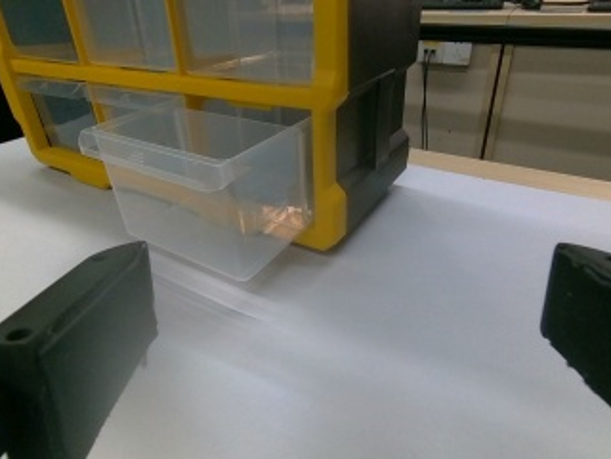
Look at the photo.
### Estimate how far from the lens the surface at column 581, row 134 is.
Approximately 1.302 m.

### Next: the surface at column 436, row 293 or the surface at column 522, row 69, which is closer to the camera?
The surface at column 436, row 293.

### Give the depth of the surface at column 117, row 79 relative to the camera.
Approximately 0.344 m.

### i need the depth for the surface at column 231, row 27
Approximately 0.277 m.

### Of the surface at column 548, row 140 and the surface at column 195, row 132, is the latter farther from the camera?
No.

